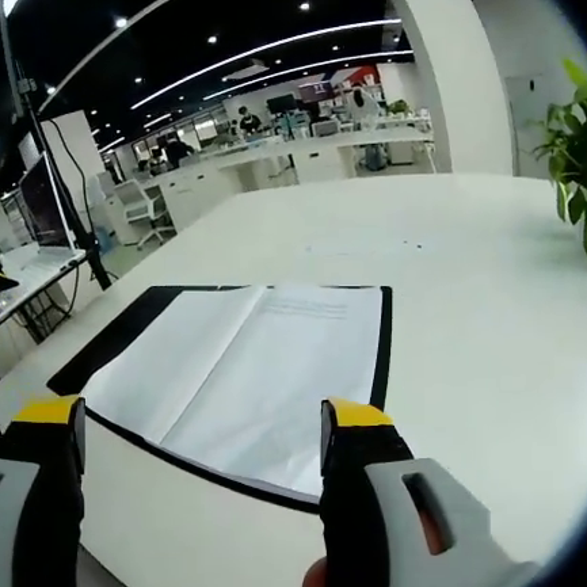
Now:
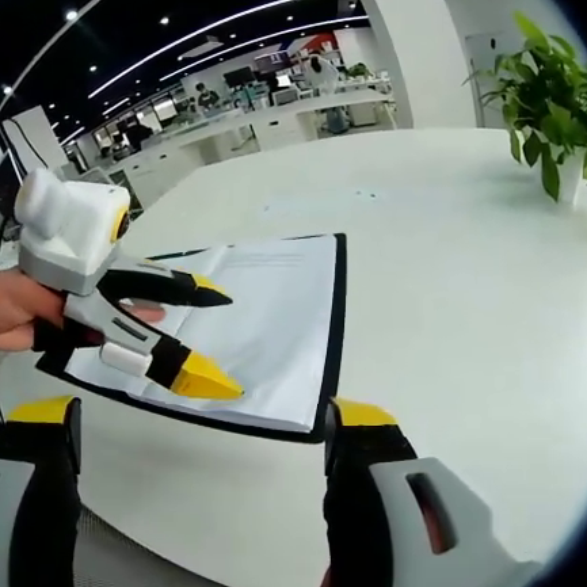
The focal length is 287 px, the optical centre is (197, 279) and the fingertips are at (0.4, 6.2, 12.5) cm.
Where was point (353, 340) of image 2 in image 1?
[395, 400]
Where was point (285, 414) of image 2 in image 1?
[317, 488]
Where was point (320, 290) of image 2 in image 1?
[364, 348]
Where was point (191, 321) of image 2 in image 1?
[224, 365]
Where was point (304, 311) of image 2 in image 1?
[347, 369]
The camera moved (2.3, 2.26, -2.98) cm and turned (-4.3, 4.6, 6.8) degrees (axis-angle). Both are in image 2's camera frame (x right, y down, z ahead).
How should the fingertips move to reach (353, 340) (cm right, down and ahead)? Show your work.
Match in image 1: (395, 400)
Lens distortion: too large to triangulate
Estimated depth ≈ 25.5 cm
Right of the camera ≈ 15.7 cm
Down from the camera ≈ 6.2 cm
Offset = (right, down, depth) - fingertips = (15.7, 6.2, 25.5) - (0.4, 6.2, 12.5) = (15.3, 0.0, 13.0) cm
Between the fingers? no
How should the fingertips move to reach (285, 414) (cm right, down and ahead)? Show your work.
Match in image 1: (317, 488)
Lens distortion: too large to triangulate
Estimated depth ≈ 21.3 cm
Right of the camera ≈ 7.3 cm
Down from the camera ≈ 11.2 cm
Offset = (right, down, depth) - fingertips = (7.3, 11.2, 21.3) - (0.4, 6.2, 12.5) = (6.9, 5.0, 8.8) cm
Between the fingers? no
